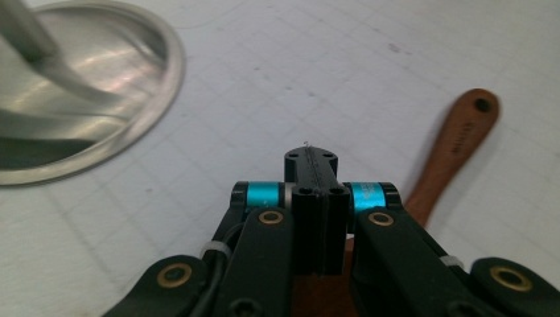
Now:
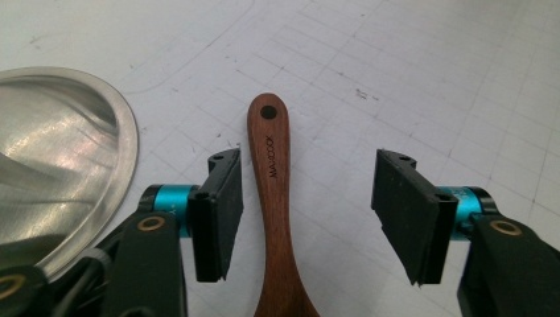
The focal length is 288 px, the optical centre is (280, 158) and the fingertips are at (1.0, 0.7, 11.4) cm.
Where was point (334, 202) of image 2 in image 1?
[360, 134]
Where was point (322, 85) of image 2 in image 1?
[357, 37]
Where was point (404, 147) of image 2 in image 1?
[432, 96]
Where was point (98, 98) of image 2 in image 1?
[150, 29]
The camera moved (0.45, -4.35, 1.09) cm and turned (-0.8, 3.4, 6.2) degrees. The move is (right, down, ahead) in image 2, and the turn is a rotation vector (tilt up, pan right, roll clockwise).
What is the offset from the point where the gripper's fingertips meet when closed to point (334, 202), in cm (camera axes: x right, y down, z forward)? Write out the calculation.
Match in image 1: (360, 134)
Lens distortion: small
Without the rotation = (360, 134) rotated by (0.8, -3.4, -6.2) degrees = (339, 123)
Parallax in y = 123 − 202 = -79 px
Pixels from centre = 123 − 158 = -35 px
Depth = (focal length × move down − pixels from centre × move ahead) / parallax = (288 × (-4.35) − (-35) × 1.09) / (-79) = (-1252.8 − (-38.15)) / (-79) = -1214.65 / (-79) = 15.4 cm
Right of the camera = (x − centre x) × depth / focal length = (334 − 280) × 15.4 / 288 = 2.9 cm
Down from the camera = (y − centre y) × depth / focal length = (202 − 158) × 15.4 / 288 = 2.4 cm
Offset = (right, down, depth) − fingertips = (2.9, 2.4, 15.4) − (1.0, 0.7, 11.4) = (1.9, 1.7, 4.0) cm
Between the fingers? no
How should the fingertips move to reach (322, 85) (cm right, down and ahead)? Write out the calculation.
Match in image 1: (357, 37)
Lens distortion: small
Without the rotation = (357, 37) rotated by (0.8, -3.4, -6.2) degrees = (326, 27)
Parallax in y = 27 − 85 = -58 px
Pixels from centre = 27 − 158 = -131 px
Depth = (focal length × move down − pixels from centre × move ahead) / parallax = (288 × (-4.35) − (-131) × 1.09) / (-58) = (-1252.8 − (-142.79)) / (-58) = -1110.01 / (-58) = 19.1 cm
Right of the camera = (x − centre x) × depth / focal length = (322 − 280) × 19.1 / 288 = 2.8 cm
Down from the camera = (y − centre y) × depth / focal length = (85 − 158) × 19.1 / 288 = -4.8 cm
Offset = (right, down, depth) − fingertips = (2.8, -4.8, 19.1) − (1.0, 0.7, 11.4) = (1.8, -5.5, 7.7) cm
Between the fingers? no
